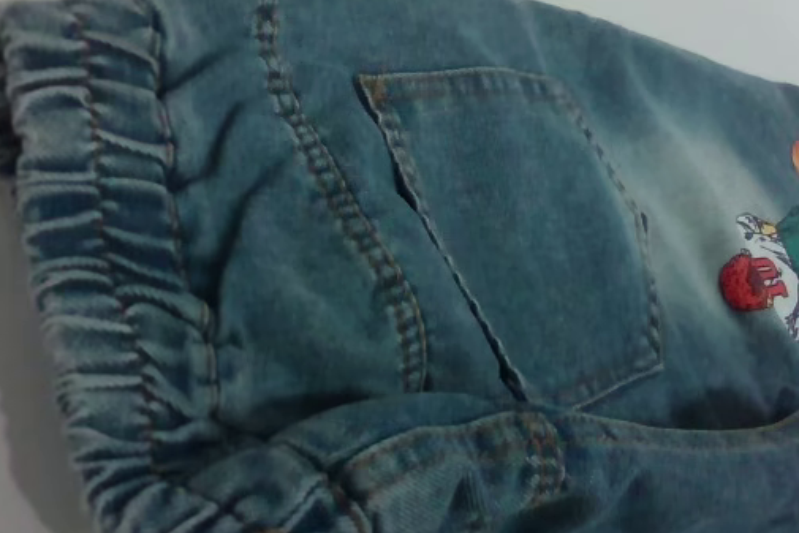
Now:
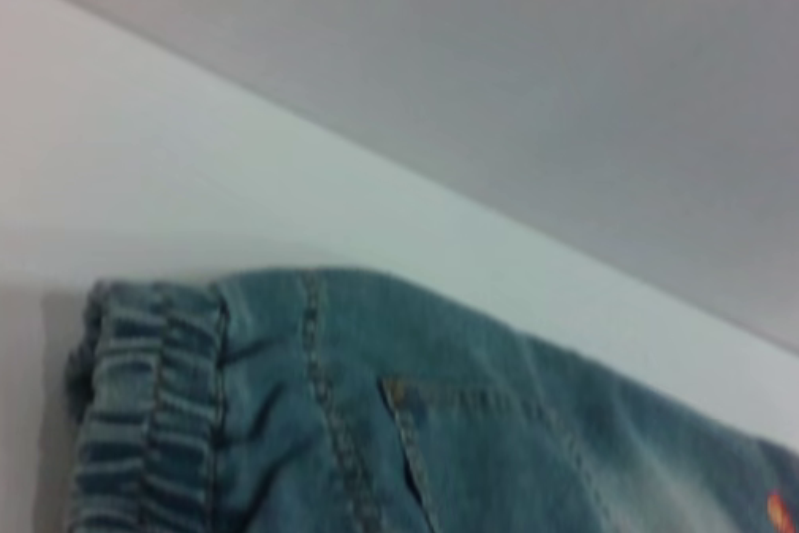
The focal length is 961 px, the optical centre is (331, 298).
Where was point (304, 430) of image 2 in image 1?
[272, 153]
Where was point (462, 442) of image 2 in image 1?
[457, 134]
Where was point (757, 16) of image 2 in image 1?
out of view
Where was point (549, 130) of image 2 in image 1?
out of view
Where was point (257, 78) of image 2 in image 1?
out of view
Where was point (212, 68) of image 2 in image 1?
out of view
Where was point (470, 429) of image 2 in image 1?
[465, 119]
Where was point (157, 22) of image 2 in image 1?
out of view
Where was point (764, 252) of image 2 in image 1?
out of view
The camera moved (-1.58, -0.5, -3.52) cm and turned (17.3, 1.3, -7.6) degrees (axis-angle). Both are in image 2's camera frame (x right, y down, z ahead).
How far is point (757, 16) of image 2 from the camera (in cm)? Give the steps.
In image 1: out of view, so can't triangulate
Estimated depth: about 41.4 cm
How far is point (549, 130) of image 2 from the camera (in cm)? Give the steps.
In image 1: out of view, so can't triangulate
Estimated depth: about 47.5 cm
